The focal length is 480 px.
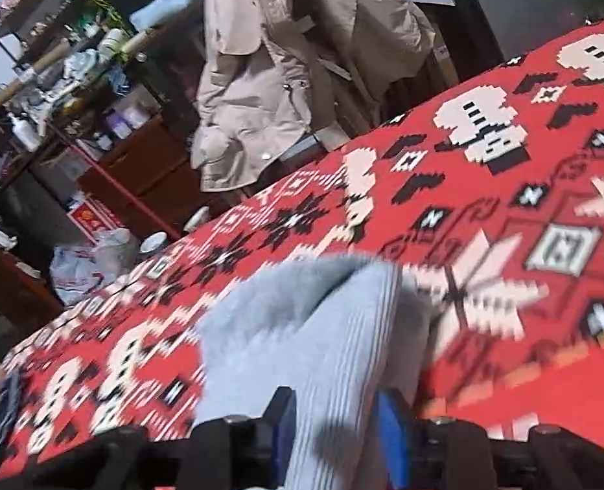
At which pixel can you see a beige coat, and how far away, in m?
(283, 51), 0.836 m

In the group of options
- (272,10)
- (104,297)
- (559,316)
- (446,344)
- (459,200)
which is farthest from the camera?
(272,10)

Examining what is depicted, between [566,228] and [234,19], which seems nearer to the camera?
[566,228]

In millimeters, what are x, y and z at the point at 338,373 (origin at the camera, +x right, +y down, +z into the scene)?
(14, 49, 181)

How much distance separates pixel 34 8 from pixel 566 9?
2092 millimetres

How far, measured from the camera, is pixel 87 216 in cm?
204.2

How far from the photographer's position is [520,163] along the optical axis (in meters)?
0.29

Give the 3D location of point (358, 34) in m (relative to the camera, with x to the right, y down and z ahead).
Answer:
(0.110, -0.439, 0.930)

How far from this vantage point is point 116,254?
6.371 ft

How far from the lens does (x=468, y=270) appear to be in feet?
0.84

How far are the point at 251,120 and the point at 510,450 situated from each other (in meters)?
0.93

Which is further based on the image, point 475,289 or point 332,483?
point 475,289

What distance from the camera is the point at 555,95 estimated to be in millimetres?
327

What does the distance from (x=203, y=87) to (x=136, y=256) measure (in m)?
1.08

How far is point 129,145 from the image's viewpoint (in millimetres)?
1720

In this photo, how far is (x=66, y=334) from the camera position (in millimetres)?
572

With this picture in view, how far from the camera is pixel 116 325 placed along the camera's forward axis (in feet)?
1.61

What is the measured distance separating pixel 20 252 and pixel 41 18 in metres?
1.10
